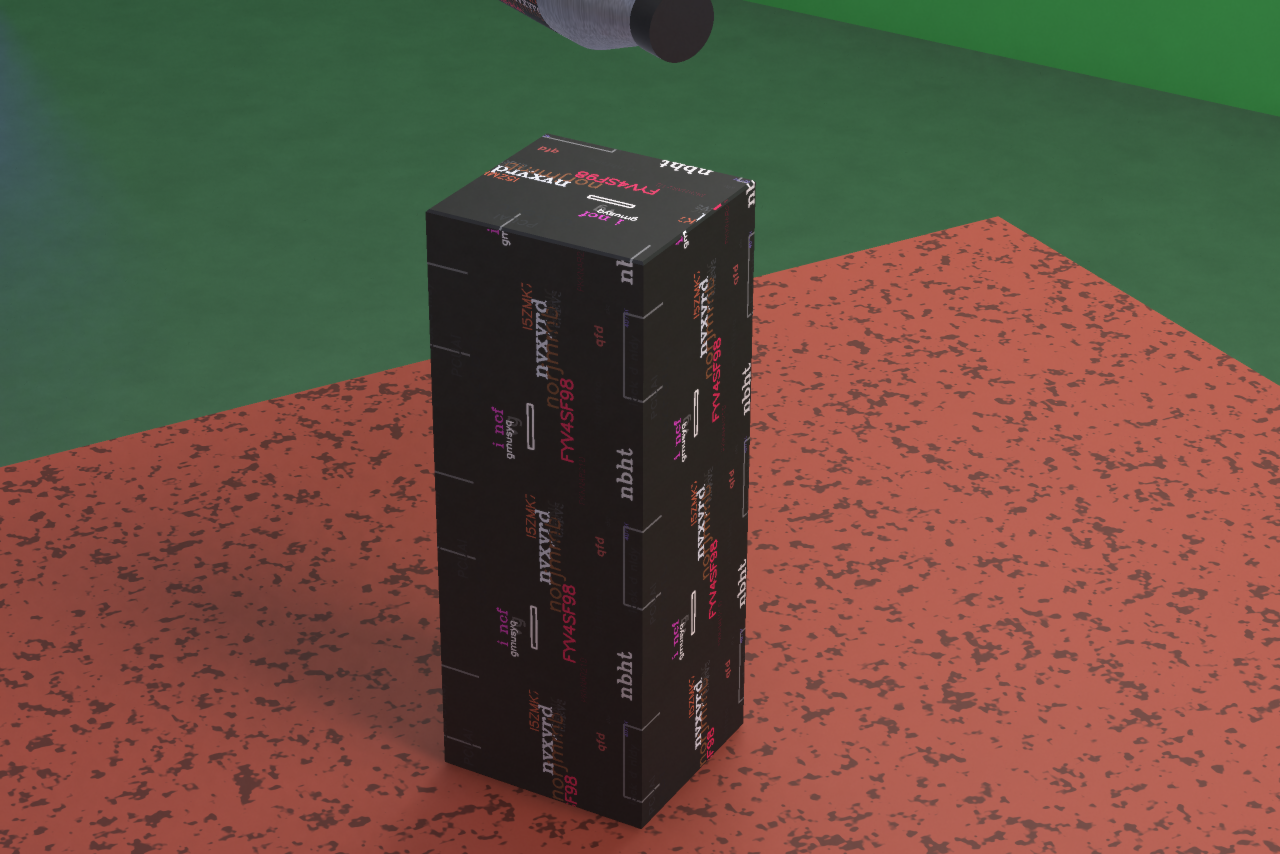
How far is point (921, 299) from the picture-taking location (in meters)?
1.261

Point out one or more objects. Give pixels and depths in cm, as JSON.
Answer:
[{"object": "box", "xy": [592, 470], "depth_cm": 87.1}]

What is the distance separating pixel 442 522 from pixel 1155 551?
0.983 ft

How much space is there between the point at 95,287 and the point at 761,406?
6.322 feet

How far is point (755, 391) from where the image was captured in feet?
3.889

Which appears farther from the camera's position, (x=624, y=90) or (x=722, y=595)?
(x=624, y=90)

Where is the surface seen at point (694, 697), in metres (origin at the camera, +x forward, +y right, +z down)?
(0.934, 0.017, 0.086)

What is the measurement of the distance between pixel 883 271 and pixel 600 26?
0.219 metres

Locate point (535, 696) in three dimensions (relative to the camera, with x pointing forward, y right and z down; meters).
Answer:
(0.922, -0.033, 0.085)

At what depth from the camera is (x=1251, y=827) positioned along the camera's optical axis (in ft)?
3.037

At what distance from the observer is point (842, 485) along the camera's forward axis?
1.118 meters

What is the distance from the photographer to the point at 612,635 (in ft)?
2.936

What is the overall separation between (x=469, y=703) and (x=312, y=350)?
6.437ft

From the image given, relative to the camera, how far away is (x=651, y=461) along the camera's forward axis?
34.06 inches

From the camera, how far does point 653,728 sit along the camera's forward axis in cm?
91.2

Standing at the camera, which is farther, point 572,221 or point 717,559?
point 717,559

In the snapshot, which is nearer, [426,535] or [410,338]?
[426,535]

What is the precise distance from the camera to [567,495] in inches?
34.66
